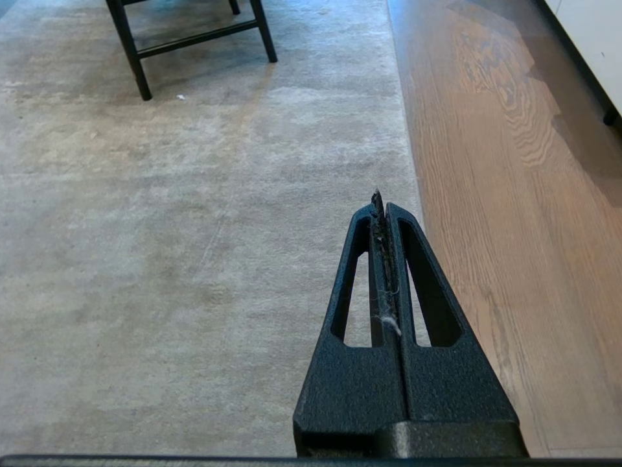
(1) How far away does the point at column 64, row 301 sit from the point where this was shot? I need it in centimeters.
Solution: about 89.1 centimeters
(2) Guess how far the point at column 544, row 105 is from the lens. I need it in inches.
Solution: about 44.2 inches
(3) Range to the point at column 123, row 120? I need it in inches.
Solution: about 48.7 inches
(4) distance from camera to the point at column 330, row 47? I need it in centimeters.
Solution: about 138.5 centimeters
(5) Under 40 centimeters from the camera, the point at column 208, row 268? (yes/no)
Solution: no
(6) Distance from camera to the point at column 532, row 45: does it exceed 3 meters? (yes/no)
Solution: no
